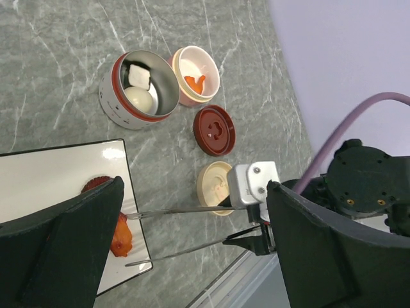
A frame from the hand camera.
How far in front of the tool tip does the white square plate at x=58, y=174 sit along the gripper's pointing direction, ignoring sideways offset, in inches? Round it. 4 inches
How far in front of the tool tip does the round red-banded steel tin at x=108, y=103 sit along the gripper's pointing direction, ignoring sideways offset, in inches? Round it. 9 inches
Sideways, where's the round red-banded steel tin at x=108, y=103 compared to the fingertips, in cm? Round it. 15 centimeters left
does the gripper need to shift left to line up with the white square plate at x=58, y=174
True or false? true
